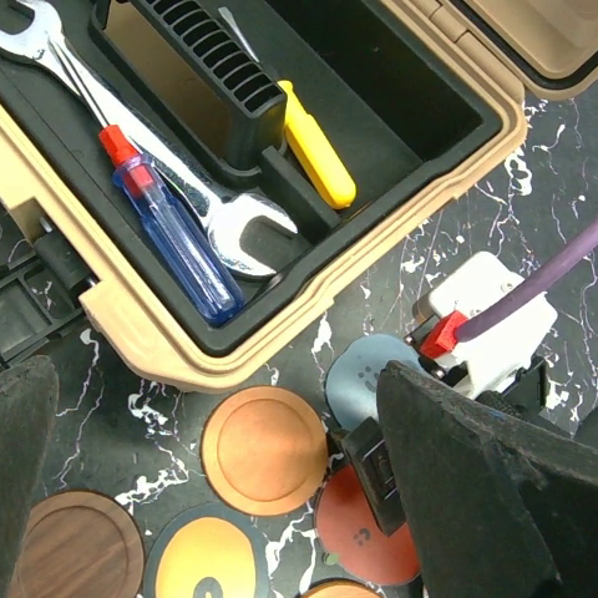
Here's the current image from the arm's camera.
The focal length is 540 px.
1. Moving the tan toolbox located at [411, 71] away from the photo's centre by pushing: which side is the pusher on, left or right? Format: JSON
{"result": "left"}
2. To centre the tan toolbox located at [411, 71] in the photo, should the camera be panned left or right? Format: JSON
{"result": "right"}
